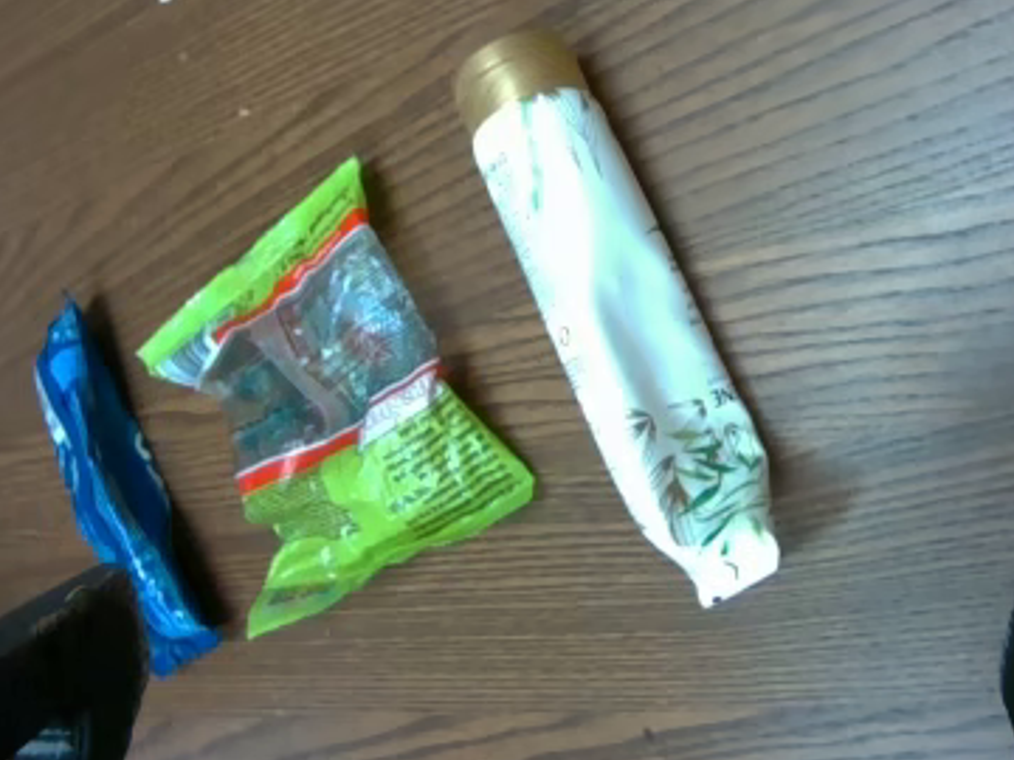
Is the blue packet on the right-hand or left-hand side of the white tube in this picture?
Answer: Left
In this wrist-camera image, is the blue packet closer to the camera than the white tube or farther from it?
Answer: Farther
